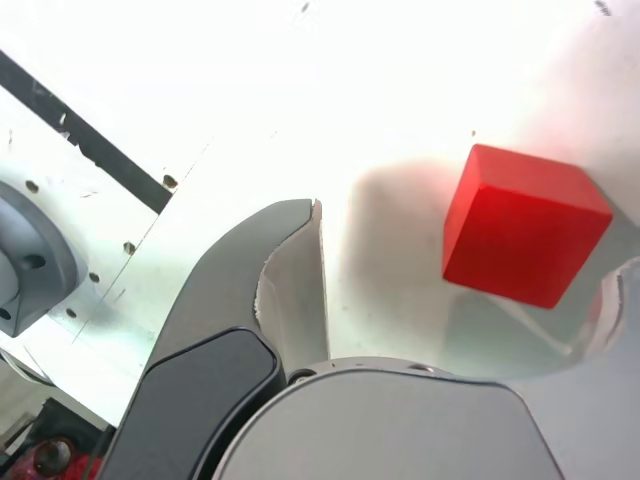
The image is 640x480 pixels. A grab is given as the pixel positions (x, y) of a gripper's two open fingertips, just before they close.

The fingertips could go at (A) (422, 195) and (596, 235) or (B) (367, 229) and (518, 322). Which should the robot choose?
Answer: A

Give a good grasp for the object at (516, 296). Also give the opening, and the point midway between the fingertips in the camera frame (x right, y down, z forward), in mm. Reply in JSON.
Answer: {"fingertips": [[430, 238], [611, 185]], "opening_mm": 67, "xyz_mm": [76, -10, 152]}

